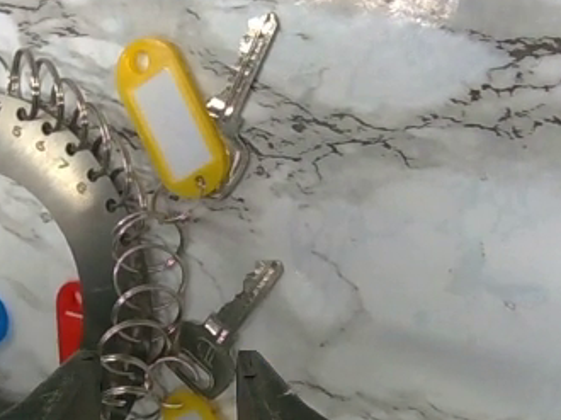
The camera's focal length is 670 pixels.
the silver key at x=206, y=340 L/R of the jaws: right
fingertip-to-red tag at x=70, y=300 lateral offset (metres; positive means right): -0.04
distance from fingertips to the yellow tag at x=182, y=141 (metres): 0.08
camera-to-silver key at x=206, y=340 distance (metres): 0.21
